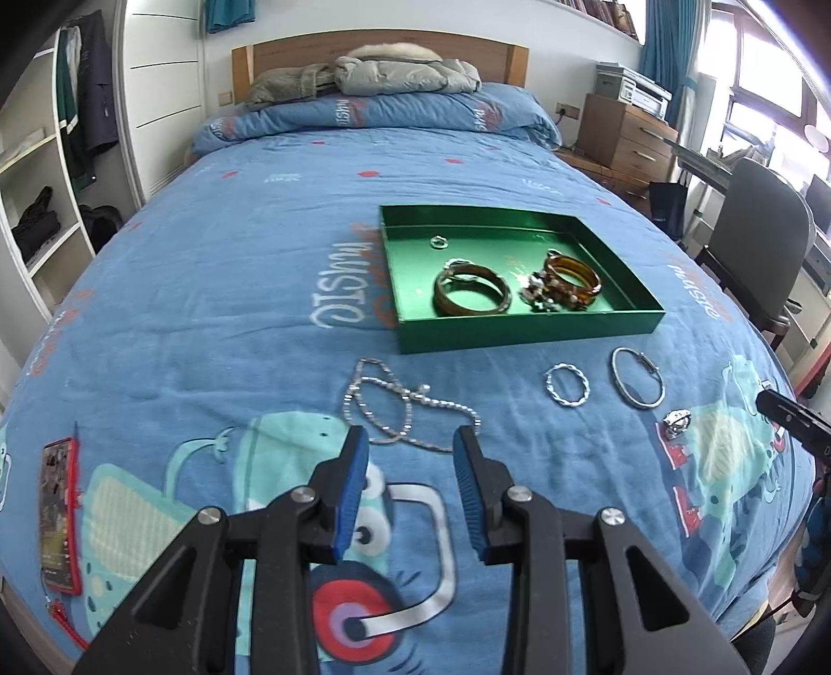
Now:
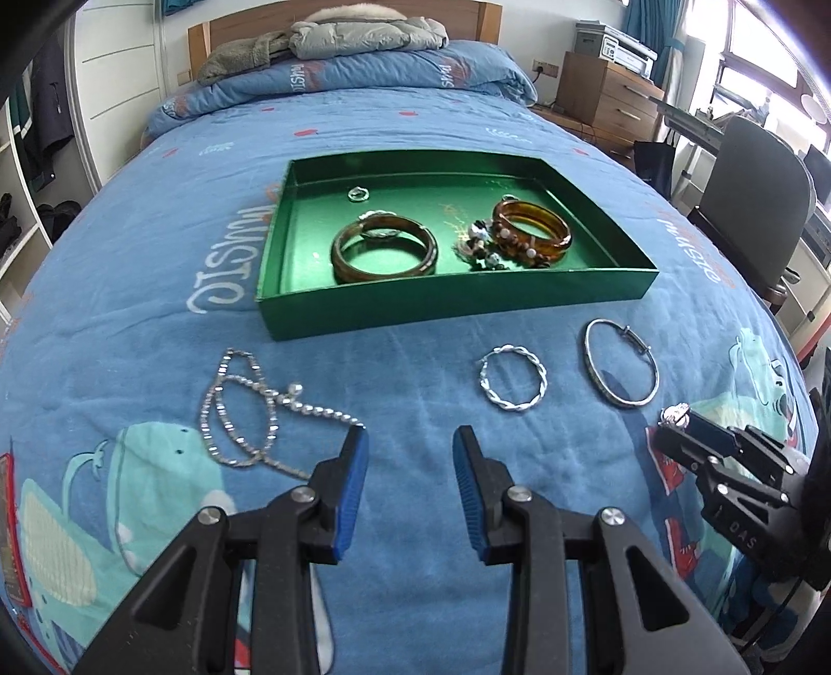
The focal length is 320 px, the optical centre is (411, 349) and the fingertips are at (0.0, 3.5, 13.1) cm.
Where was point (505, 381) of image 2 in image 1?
[562, 387]
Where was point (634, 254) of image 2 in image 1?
[647, 299]
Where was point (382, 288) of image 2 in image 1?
[479, 321]
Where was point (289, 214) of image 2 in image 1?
[386, 254]
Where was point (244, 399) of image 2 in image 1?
[380, 395]
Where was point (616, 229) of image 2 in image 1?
[633, 278]
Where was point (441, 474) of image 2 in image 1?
[528, 445]
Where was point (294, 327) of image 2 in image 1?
[416, 345]
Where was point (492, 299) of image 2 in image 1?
[550, 332]
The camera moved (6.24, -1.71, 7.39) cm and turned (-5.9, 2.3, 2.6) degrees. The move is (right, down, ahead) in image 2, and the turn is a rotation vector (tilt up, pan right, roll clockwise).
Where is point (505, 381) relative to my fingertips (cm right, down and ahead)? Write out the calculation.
Same point in image 1: (562, 387)
Lens distortion: too large to triangulate
Estimated depth ≈ 17.3 cm
Right of the camera = (x - centre x) * depth / focal length = (505 - 411) * 17.3 / 320 = 5.1 cm
Down from the camera = (y - centre y) * depth / focal length = (381 - 349) * 17.3 / 320 = 1.7 cm
Offset = (right, down, depth) - fingertips = (5.1, 1.7, 17.3) - (0.0, 3.5, 13.1) = (5.1, -1.8, 4.2) cm
Would closing now pinch that exact spot? no
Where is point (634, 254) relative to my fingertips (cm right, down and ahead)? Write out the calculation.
Same point in image 1: (647, 299)
Lens distortion: too large to triangulate
Estimated depth ≈ 22.6 cm
Right of the camera ≈ 20.1 cm
Down from the camera ≈ -8.5 cm
Offset = (right, down, depth) - fingertips = (20.1, -8.5, 22.6) - (0.0, 3.5, 13.1) = (20.1, -12.0, 9.5) cm
Would closing now pinch that exact spot? no
